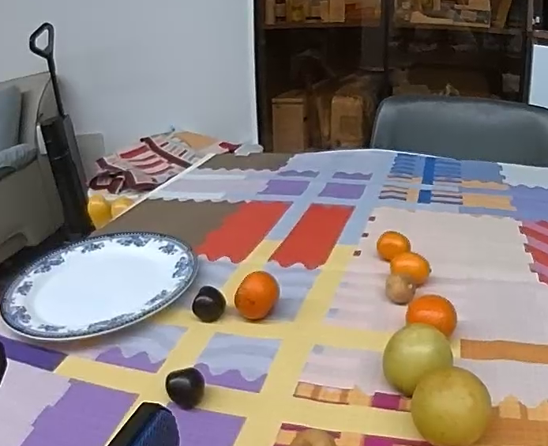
Query: What distance is pixel column 380, row 80 from the camera at (m)? Use a full sentence.
Result: The scene depth at pixel column 380, row 80 is 1.434 m.
Query: What distance is the blue-rimmed white plate @ column 97, row 285 from the camera at (m)? Use a full sentence.
Result: The scene depth at the blue-rimmed white plate @ column 97, row 285 is 0.490 m.
Query: What distance is pixel column 477, row 319 from the camera at (m)? Use a full sentence.
Result: The scene depth at pixel column 477, row 319 is 0.384 m.
